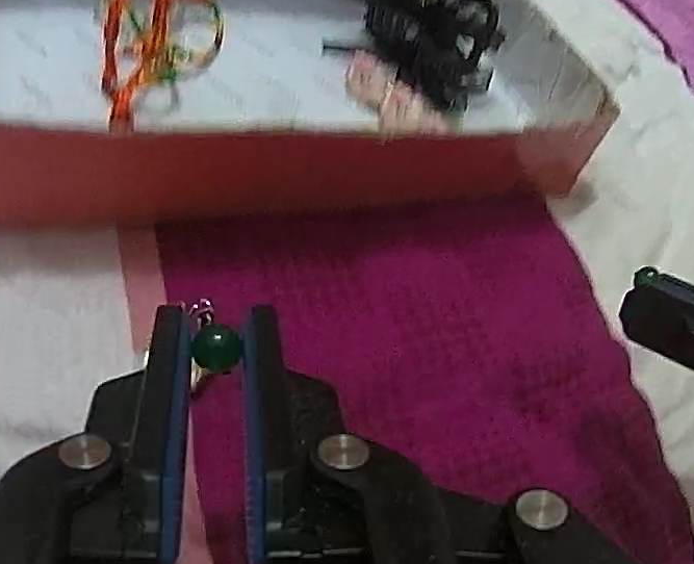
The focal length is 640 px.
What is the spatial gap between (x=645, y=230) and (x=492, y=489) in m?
0.177

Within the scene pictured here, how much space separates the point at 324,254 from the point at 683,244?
0.210 metres

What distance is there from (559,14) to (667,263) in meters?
0.232

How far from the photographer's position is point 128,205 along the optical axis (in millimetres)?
190

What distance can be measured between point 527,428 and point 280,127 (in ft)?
0.425

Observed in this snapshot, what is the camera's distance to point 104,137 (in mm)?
162

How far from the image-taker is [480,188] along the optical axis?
0.261 m

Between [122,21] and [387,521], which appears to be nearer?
[387,521]

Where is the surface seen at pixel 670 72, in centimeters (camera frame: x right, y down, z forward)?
(27.7, -15.6, 46.4)

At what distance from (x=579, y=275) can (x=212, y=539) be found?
18.6cm

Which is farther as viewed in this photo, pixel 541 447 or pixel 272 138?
pixel 541 447

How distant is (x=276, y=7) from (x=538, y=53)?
145 mm

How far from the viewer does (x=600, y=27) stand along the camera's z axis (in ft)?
1.475

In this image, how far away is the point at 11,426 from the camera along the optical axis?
14.7 cm

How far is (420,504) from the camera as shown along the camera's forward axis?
72mm

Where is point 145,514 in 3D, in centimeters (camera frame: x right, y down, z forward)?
(-2.2, 2.8, 6.9)

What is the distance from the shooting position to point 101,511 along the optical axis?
0.068 m

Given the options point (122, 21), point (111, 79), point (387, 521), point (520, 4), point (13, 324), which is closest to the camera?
point (387, 521)

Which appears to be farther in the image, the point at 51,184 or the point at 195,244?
the point at 195,244

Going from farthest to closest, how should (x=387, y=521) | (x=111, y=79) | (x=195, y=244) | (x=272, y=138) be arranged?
(x=111, y=79), (x=195, y=244), (x=272, y=138), (x=387, y=521)

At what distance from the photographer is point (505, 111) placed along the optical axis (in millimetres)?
326

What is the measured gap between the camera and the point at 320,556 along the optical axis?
0.070m

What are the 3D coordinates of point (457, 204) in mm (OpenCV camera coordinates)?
(46, -31, 262)
